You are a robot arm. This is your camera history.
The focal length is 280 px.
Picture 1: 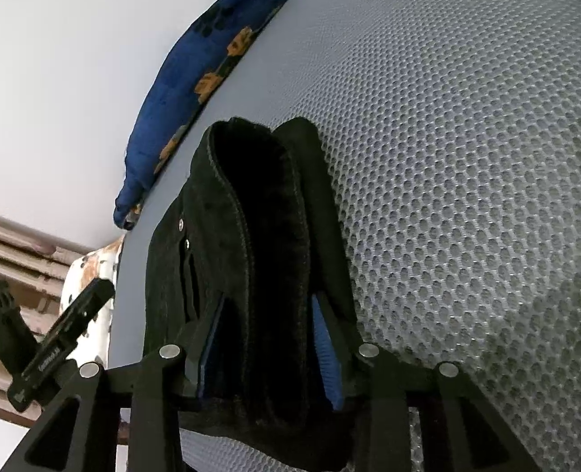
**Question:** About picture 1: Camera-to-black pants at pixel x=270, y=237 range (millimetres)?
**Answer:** around 131 millimetres

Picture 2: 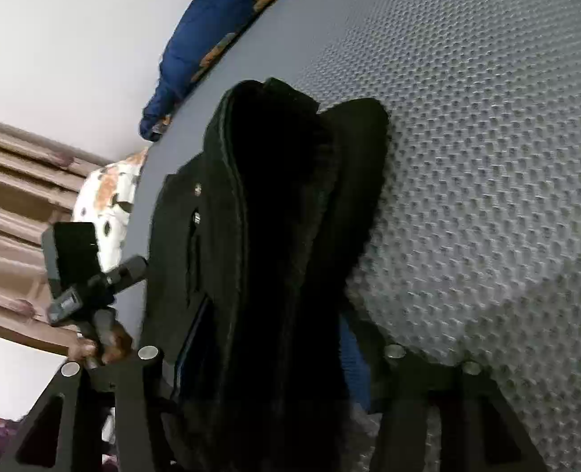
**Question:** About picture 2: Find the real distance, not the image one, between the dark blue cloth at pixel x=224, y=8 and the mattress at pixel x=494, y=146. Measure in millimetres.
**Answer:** around 473 millimetres

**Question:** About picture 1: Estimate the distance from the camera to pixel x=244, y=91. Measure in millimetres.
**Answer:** around 328 millimetres

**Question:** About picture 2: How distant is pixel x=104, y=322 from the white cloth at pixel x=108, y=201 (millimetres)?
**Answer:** around 689 millimetres

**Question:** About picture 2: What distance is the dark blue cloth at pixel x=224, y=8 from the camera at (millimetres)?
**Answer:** around 339 millimetres

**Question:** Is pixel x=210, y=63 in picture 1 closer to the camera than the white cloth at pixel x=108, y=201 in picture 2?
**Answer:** yes

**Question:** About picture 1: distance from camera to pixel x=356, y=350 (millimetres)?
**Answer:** around 80 millimetres

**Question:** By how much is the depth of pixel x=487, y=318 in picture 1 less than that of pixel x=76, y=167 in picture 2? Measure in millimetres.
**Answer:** 858 millimetres

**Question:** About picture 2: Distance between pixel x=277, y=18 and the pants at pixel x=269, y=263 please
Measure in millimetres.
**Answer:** around 368 millimetres

